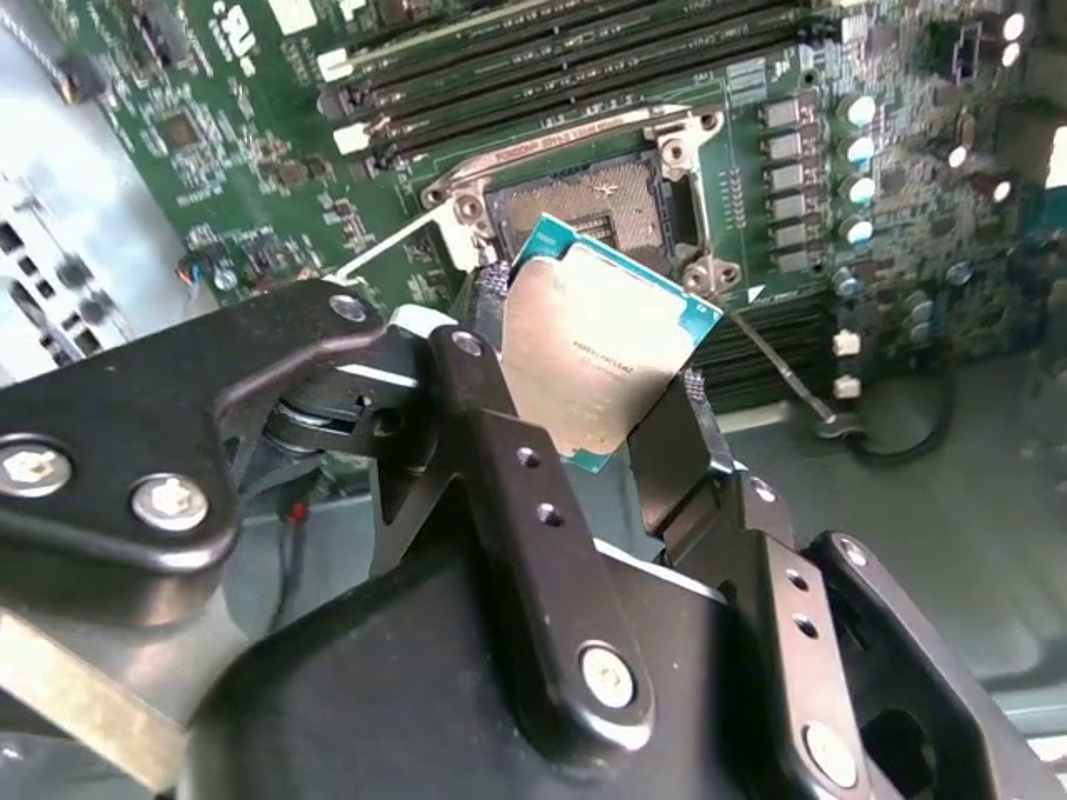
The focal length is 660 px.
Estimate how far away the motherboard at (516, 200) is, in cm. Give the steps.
Physical span: about 29.9 cm
Edges: (157, 200), (1017, 200)
Apparent span = 1017 - 157 = 860 px
Depth = focal length * physical span / apparent span = 660 * 29.9 / 860 = 22.9 cm
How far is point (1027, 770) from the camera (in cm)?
8.2
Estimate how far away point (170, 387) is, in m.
0.072
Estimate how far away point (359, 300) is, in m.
0.106
